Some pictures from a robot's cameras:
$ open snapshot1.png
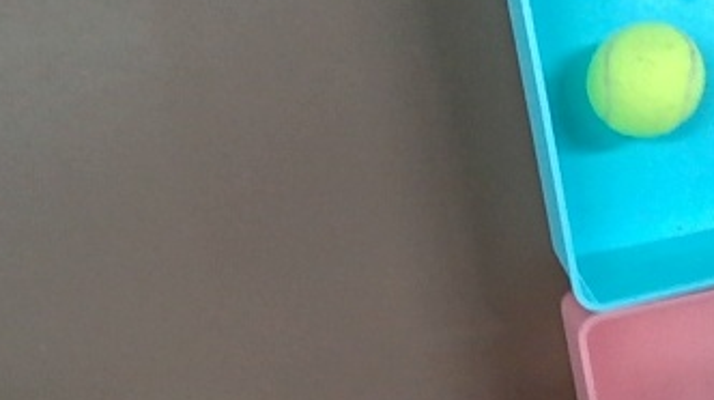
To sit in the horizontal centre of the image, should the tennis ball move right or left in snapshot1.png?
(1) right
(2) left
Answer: 2
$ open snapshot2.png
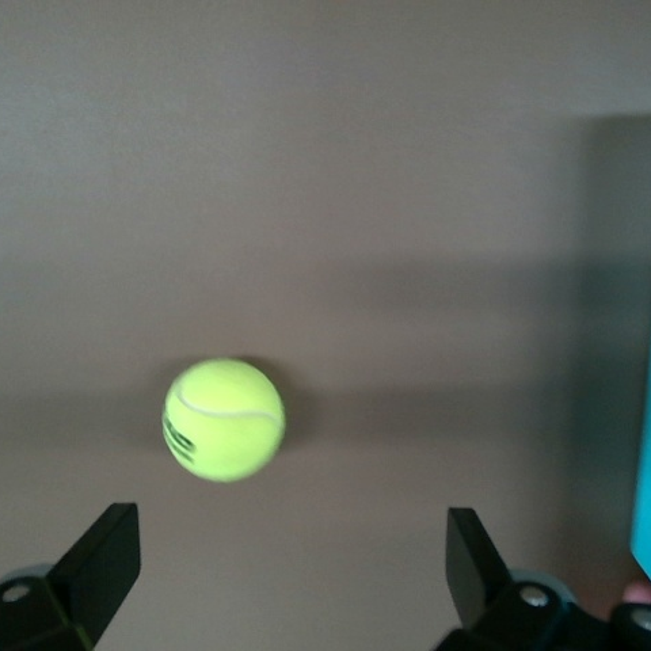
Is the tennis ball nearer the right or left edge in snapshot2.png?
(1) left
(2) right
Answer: 1
